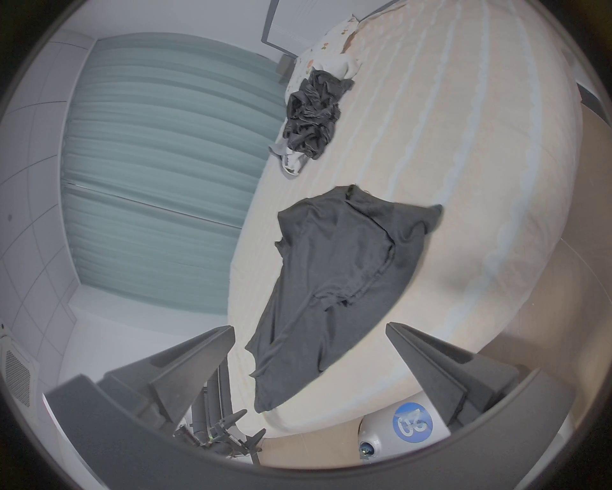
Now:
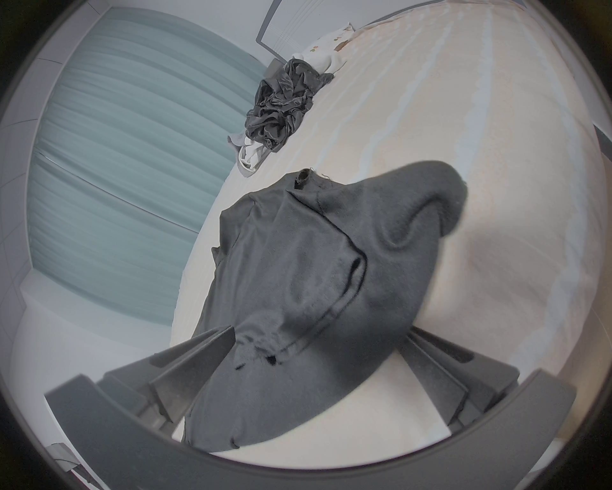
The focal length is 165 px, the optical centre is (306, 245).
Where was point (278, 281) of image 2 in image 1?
[345, 259]
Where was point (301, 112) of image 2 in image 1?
[332, 122]
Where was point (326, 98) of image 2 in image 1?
[352, 109]
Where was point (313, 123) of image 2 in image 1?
[346, 137]
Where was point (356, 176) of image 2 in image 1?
[387, 194]
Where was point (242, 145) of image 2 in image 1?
[284, 154]
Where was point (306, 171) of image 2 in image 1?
[352, 186]
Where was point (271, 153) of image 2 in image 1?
[311, 160]
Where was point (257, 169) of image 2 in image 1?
[300, 173]
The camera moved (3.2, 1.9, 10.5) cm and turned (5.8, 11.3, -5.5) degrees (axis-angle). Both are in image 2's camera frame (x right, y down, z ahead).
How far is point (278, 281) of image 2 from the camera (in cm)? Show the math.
Same point in image 1: (345, 259)
Lens distortion: small
With the camera's turn undone = (345, 259) rotated by (-5.8, -11.3, 5.5) degrees = (310, 278)
Shift in x = 310 - 278 = 32 px
Pixels from centre = 310 - 306 = 4 px
Depth = (focal length × move right - pixels from centre × move ahead) / shift = (165 × 3.2 - 4 × 10.5) / 32 = (528 - 42) / 32 = 486 / 32 = 15.2 cm
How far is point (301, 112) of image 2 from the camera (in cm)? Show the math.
Same point in image 1: (332, 122)
Lens distortion: too large to triangulate
Estimated depth ≈ 31.2 cm
